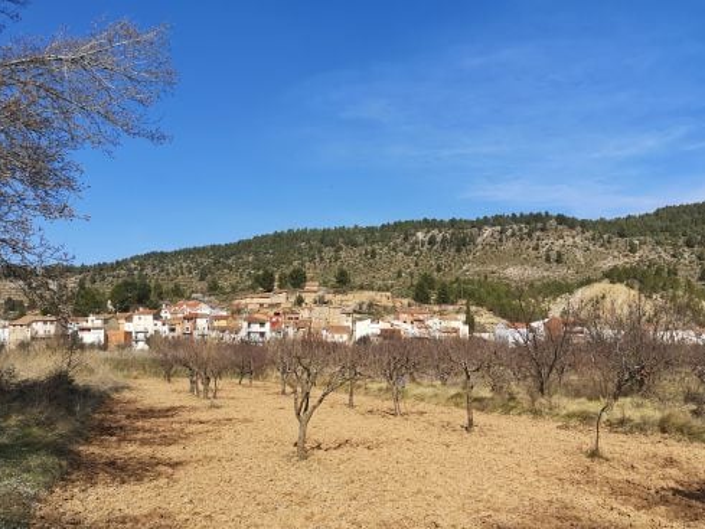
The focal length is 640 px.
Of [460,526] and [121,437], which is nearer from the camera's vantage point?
[460,526]

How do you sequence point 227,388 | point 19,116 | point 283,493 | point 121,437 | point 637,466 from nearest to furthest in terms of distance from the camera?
point 19,116, point 283,493, point 637,466, point 121,437, point 227,388

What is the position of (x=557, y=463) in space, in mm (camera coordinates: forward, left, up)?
(13579, -4333, -4210)

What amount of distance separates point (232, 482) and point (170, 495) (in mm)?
1407

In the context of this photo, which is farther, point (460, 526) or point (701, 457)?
point (701, 457)

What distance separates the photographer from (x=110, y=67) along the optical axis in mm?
7120

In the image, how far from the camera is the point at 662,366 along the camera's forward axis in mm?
24991

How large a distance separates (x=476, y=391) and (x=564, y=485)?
16287 mm

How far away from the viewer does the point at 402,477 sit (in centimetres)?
1193

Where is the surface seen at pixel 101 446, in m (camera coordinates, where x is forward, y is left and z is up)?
(14.85, 5.75, -4.17)

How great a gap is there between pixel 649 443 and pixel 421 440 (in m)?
5.80

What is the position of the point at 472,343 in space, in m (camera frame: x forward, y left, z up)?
(37.57, -7.00, -4.64)

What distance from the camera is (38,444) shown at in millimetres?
12679

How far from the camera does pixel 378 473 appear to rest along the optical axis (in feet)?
40.6

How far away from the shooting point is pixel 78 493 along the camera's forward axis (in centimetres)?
1010

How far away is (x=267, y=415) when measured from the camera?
22.8 m

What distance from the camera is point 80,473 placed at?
11.6m

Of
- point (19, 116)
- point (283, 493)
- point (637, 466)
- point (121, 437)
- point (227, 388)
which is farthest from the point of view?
point (227, 388)

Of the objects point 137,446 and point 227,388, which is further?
point 227,388

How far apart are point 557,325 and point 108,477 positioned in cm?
2423

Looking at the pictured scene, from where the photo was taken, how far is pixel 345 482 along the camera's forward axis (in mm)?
11588

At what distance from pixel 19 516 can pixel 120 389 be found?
2418cm

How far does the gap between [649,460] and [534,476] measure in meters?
3.49
